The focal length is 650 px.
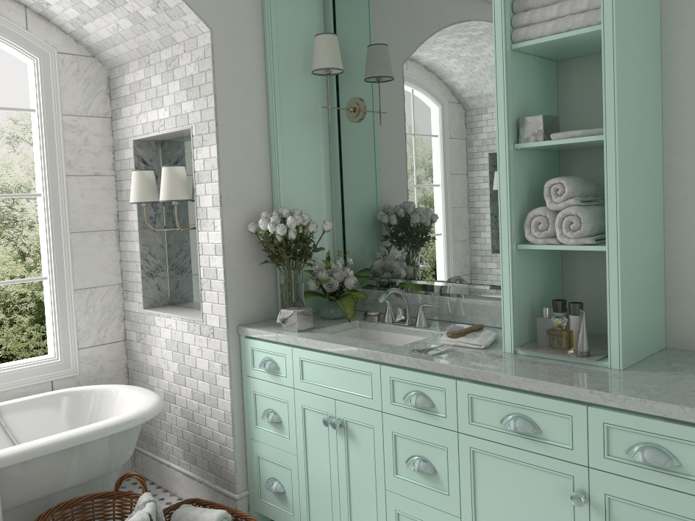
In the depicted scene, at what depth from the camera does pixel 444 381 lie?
2634 mm

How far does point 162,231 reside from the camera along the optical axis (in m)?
4.29

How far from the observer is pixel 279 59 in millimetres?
3683

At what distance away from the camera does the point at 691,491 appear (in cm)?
200

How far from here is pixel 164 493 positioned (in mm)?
4190

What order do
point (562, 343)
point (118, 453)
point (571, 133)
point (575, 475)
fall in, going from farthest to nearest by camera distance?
point (562, 343)
point (118, 453)
point (571, 133)
point (575, 475)

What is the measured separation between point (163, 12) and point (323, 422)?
230 centimetres

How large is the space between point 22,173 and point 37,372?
18.4 feet

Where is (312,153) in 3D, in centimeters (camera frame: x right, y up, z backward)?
(-21, 64, -388)

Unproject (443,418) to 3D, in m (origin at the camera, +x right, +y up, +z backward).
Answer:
(0.39, -0.64, -2.66)

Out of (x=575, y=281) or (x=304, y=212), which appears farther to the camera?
(x=304, y=212)

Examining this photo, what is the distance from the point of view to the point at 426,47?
341 cm

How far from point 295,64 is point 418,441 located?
7.33ft

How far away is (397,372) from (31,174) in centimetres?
767

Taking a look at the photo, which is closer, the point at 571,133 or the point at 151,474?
the point at 571,133

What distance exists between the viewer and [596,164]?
284 cm

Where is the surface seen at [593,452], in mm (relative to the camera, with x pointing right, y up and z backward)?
(828, -644, -2215)

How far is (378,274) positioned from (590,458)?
1811 millimetres

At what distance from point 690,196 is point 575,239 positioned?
51 cm

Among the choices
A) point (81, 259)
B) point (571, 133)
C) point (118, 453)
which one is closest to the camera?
point (571, 133)

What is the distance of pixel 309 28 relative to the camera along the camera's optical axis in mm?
3830

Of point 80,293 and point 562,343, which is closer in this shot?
point 80,293

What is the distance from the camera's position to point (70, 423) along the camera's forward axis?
151 inches
